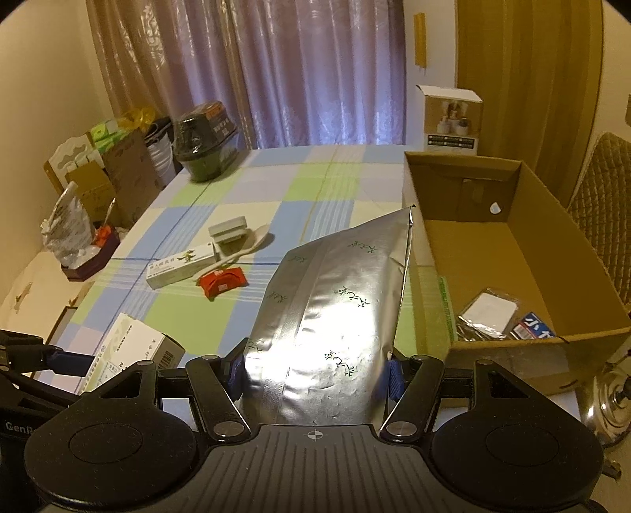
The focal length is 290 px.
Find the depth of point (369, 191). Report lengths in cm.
57.0 cm.
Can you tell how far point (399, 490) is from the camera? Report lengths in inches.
1.6 in.
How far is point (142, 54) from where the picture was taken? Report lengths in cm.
118.2 cm.
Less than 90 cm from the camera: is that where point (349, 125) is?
No.
